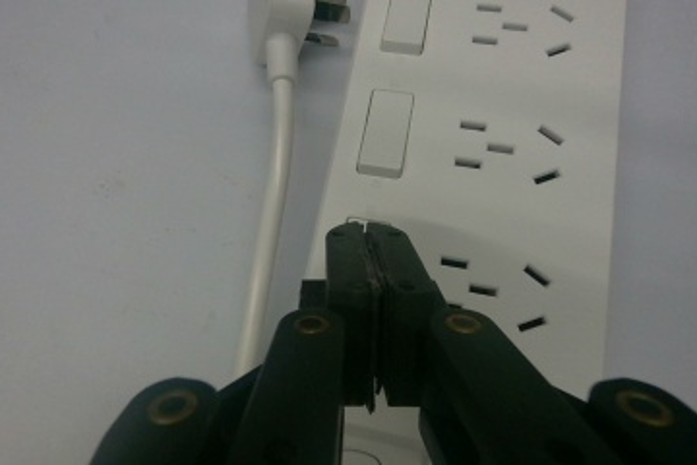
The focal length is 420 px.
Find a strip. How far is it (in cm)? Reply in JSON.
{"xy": [537, 95], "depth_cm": 13.2}
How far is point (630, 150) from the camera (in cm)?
15.0
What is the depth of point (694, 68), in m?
0.154
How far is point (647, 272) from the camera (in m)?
0.140
